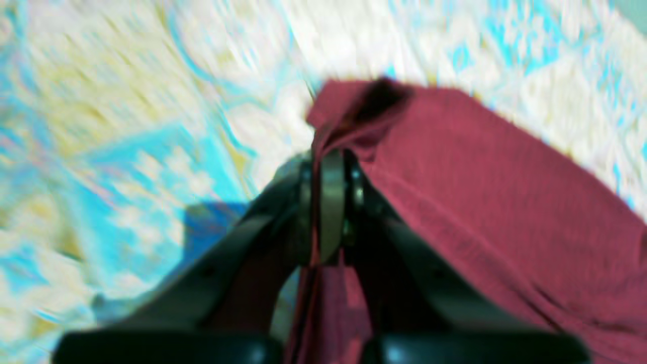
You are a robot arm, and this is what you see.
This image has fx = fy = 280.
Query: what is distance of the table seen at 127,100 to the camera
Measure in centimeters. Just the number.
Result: 18.5
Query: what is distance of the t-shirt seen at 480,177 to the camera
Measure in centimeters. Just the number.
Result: 22.1
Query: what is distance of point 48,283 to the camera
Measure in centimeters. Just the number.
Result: 15.8
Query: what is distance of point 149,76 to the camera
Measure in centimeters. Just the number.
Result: 19.1
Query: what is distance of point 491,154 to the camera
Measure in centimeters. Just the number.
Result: 22.6
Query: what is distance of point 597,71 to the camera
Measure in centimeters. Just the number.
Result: 28.5
